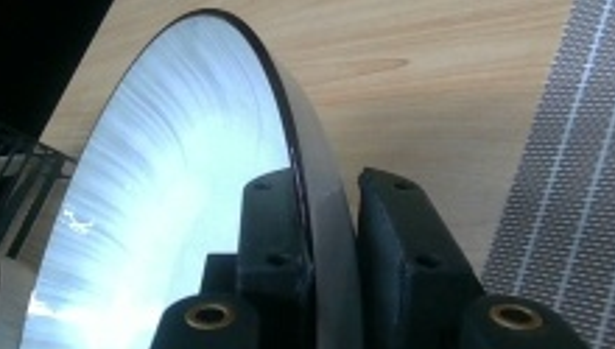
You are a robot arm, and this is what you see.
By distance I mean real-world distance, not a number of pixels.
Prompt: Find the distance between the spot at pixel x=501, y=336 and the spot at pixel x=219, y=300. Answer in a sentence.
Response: The vector from the spot at pixel x=501, y=336 to the spot at pixel x=219, y=300 has a length of 3.3 cm.

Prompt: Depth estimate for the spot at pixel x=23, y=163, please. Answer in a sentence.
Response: From where the picture was taken, the spot at pixel x=23, y=163 is about 40.7 cm away.

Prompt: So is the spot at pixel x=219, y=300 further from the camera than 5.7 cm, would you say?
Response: yes

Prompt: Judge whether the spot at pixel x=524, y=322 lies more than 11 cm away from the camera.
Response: no

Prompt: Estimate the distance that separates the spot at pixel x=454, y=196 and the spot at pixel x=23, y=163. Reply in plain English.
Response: Straight-line distance, the spot at pixel x=454, y=196 to the spot at pixel x=23, y=163: 31.4 cm.

